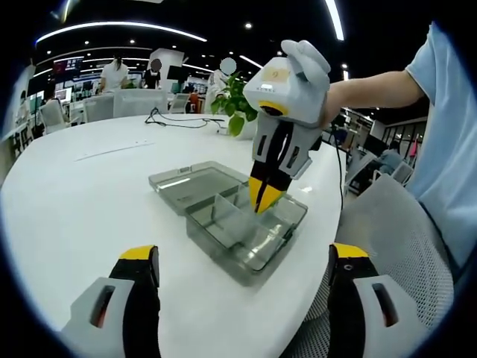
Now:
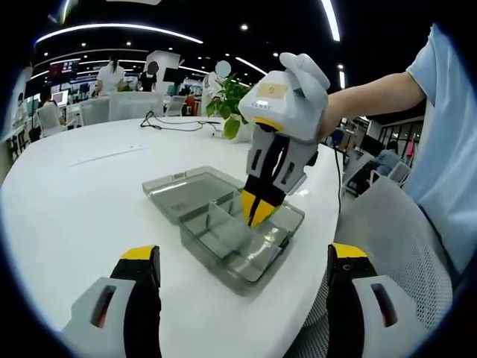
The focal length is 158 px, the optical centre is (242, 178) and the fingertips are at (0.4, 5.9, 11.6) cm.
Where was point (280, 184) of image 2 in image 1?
[286, 168]
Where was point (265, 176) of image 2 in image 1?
[271, 161]
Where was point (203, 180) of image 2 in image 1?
[208, 175]
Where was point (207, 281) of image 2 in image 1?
[212, 271]
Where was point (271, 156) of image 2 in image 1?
[276, 142]
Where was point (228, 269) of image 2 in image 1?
[233, 259]
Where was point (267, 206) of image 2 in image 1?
[274, 191]
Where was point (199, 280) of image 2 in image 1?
[203, 270]
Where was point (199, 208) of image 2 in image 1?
[205, 200]
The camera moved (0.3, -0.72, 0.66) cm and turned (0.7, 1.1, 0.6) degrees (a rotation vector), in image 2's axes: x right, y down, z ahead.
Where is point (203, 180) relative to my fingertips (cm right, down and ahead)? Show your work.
In image 1: (208, 175)
Lens distortion: small
Without the rotation = (208, 175) rotated by (-0.7, -1.1, -0.6) degrees = (205, 177)
Shift in y = 177 - 180 = -3 px, too small to triangulate
Depth by eye ~ 30.5 cm
Right of the camera ~ -7.7 cm
Down from the camera ~ 0.5 cm
Offset = (right, down, depth) - fingertips = (-7.7, 0.5, 30.5) - (0.4, 5.9, 11.6) = (-8.1, -5.4, 18.9) cm
Is that point where the fingertips would close? no
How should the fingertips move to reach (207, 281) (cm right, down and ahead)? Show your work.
In image 1: (212, 271)
Lens distortion: too large to triangulate
Depth by eye ~ 15.1 cm
Right of the camera ~ -4.1 cm
Down from the camera ~ 12.0 cm
Offset = (right, down, depth) - fingertips = (-4.1, 12.0, 15.1) - (0.4, 5.9, 11.6) = (-4.5, 6.1, 3.5) cm
Is that point where the fingertips would close? no
